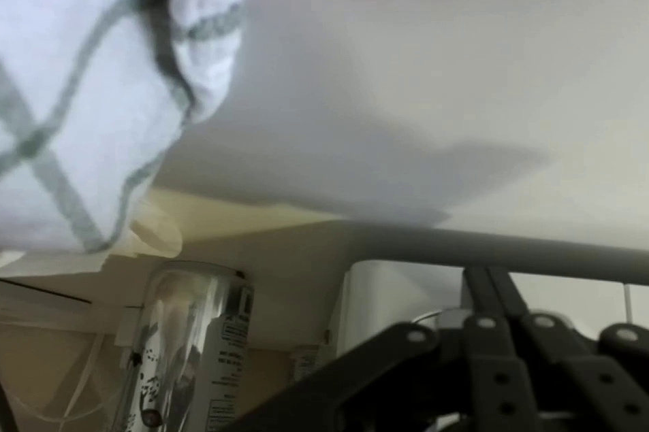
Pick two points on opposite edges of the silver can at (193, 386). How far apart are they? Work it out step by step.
True span ≈ 5.1 cm
Opposite edges: (128, 369), (235, 397)
Apparent span = sqrt((235 - 128)^2 + (397 - 369)^2) = 111 px
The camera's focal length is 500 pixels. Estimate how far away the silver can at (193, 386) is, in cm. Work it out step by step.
Distance from the camera = focal length * true span / apparent span = 500 * 5.1 / 111 = 23.0 cm
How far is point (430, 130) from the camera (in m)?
0.12
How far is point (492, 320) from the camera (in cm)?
12.8
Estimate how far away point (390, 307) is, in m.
0.18
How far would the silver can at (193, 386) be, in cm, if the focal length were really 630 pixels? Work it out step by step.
Distance from the camera = focal length * true span / apparent span = 630 * 5.1 / 111 = 28.9 cm
